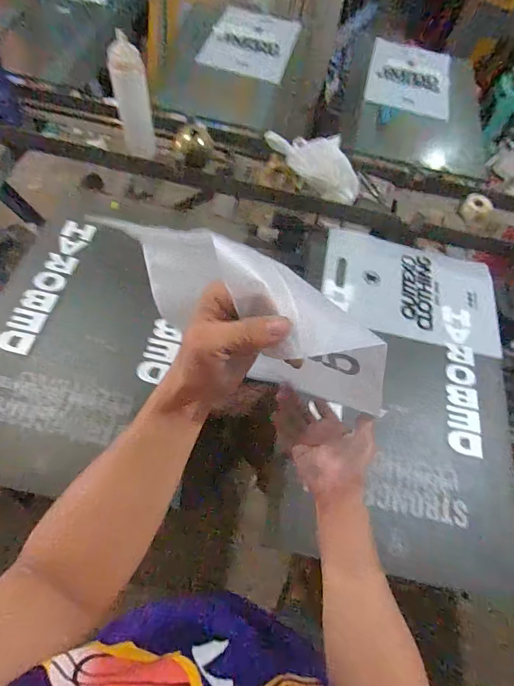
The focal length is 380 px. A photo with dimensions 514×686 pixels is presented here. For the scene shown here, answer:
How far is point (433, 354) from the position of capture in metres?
0.73

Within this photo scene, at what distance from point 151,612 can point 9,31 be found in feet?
8.67

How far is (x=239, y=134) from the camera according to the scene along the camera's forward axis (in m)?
0.91

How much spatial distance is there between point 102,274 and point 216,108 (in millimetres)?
694

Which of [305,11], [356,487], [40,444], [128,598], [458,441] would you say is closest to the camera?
[128,598]

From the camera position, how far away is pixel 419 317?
768 mm

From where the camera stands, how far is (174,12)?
1.68 m

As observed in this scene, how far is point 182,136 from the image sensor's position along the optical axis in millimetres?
860

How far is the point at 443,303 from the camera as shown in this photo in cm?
78.7

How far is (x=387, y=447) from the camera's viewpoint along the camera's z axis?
646mm

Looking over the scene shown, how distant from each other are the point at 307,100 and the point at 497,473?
1.86m

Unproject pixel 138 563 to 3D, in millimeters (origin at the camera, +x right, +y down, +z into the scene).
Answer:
(-108, 199, 345)

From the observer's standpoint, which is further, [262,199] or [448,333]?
[262,199]

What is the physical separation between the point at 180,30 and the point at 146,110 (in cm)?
126.5

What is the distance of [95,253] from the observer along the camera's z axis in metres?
0.81

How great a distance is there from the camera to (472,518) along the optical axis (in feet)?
1.97

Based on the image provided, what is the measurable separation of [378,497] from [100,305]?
26.31 inches

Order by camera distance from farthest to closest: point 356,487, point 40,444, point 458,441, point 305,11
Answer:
point 305,11 → point 458,441 → point 40,444 → point 356,487

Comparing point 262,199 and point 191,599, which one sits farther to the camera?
point 262,199

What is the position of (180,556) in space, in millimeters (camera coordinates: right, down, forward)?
(-85, 239, 427)

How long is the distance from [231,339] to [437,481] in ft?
1.76

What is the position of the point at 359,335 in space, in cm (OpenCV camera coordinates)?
(8.9, -0.6, 33.1)

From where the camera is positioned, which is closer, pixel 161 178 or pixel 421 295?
pixel 421 295
